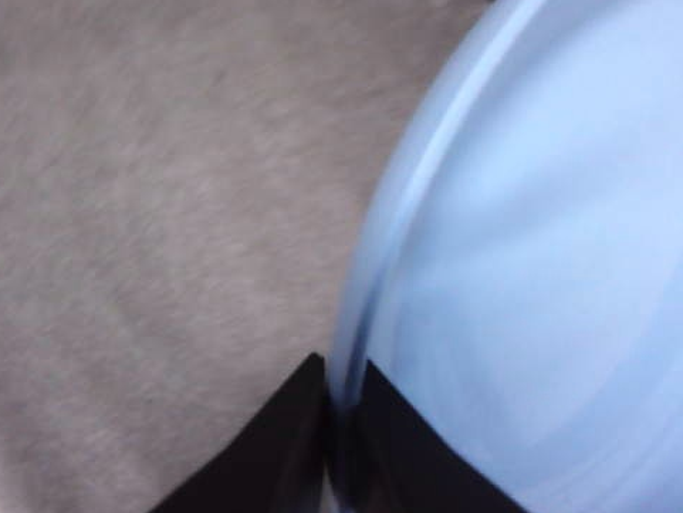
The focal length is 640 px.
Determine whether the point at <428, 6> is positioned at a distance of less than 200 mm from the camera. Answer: No
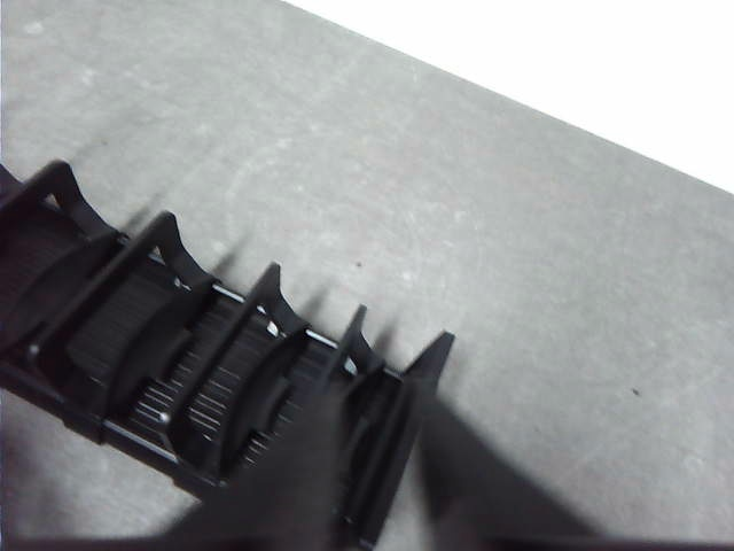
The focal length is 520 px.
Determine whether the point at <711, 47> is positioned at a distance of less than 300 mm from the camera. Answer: No
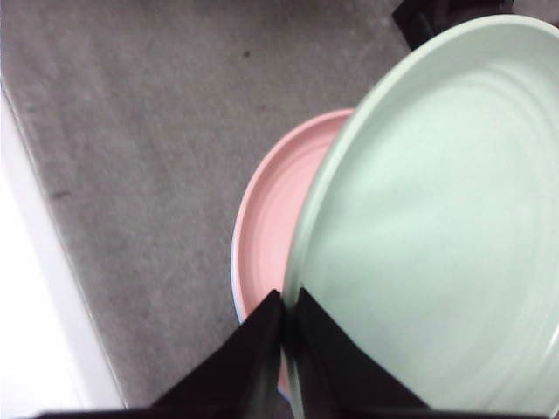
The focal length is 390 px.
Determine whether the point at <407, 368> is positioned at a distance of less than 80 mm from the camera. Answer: No
